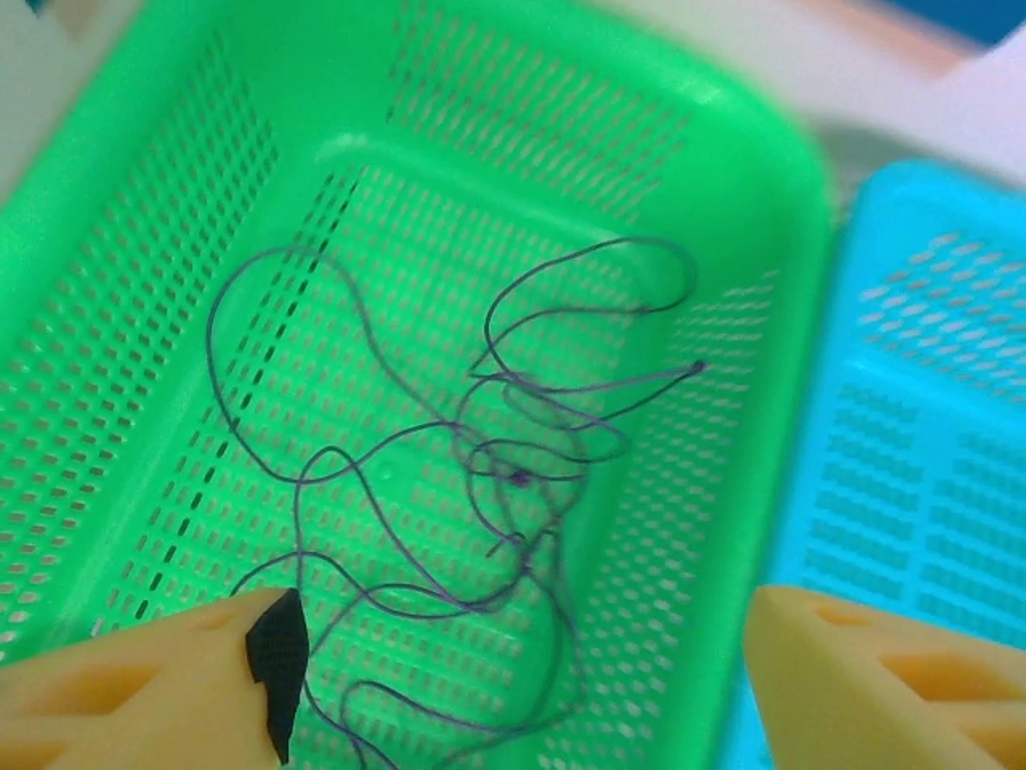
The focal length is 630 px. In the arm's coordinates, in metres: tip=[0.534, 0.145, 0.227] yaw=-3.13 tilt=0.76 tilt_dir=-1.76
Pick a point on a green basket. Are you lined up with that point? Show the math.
Green basket: at (446, 145)
Where the gripper would land if lowered straight down: (442, 591)
Offset right in the image ~ -0.005 m
Offset up in the image ~ 0.208 m
Image right, in the arm's axes = (cos(yaw), sin(yaw)) = (cos(-3.13), sin(-3.13)) = (-1.000, -0.012)
Image up, in the arm's axes = (-sin(yaw), cos(yaw)) = (0.012, -1.000)
Move = offset right * image right + offset up * image up = -0.005 * (-1.000, -0.012) + 0.208 * (0.012, -1.000) = (0.007, -0.208) m
Target = tip + move = (0.534, 0.145) + (0.007, -0.208) = (0.541, -0.063) m
Distance to move = sqrt(0.007**2 + (-0.208)**2) = 0.208 m
Lined up (within 0.02 m)? 0.208 >= 0.02, so no
